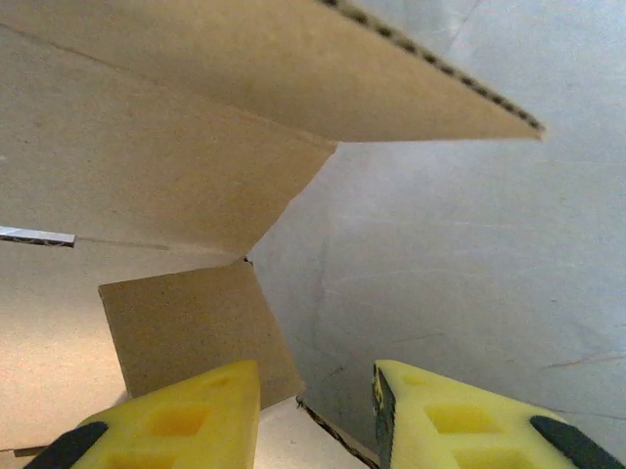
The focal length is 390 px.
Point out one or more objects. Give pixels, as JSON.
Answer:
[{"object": "box", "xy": [147, 156]}, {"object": "thin silvery strip", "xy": [34, 235]}]

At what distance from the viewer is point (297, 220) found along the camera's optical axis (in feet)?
0.557

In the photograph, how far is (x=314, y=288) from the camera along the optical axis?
0.178 m

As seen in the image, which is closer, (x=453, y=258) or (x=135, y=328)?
(x=135, y=328)

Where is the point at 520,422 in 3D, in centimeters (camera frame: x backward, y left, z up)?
(-6.2, -3.5, -3.1)

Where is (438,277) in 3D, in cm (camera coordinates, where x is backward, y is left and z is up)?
(-13.6, -4.6, -1.5)

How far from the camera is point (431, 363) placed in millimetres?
152

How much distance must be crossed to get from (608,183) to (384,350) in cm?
10.2

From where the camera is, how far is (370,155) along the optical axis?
13.6 centimetres

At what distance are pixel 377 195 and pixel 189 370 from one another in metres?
0.086

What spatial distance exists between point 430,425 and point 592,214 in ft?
0.252

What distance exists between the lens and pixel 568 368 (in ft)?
0.391

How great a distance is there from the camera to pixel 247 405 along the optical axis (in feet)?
0.260

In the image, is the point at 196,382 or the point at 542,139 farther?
the point at 542,139

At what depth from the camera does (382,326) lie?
0.161 m

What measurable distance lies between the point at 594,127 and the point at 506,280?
5.0 cm

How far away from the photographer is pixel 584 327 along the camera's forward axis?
0.112 meters
